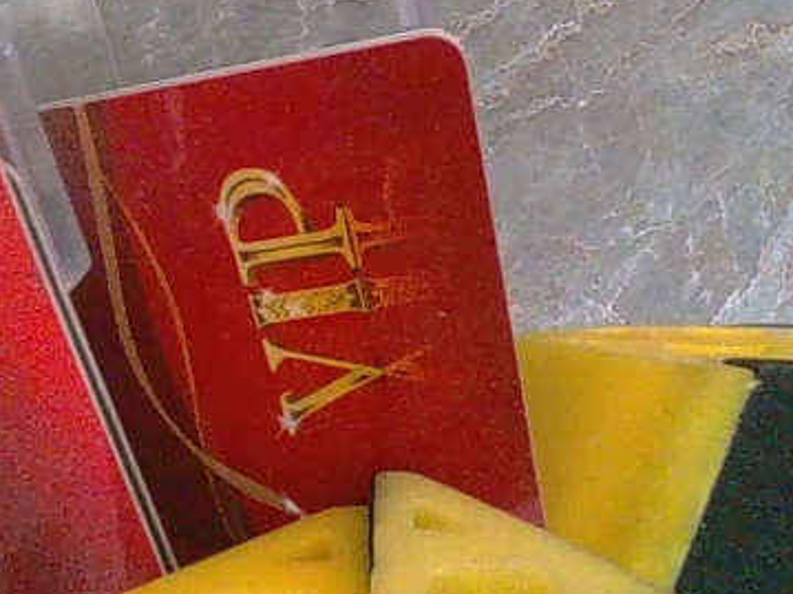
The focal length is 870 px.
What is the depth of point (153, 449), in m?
0.088
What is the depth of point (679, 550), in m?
0.083
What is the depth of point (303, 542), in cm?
7.8
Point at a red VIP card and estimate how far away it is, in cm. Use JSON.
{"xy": [294, 312], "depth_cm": 8.6}
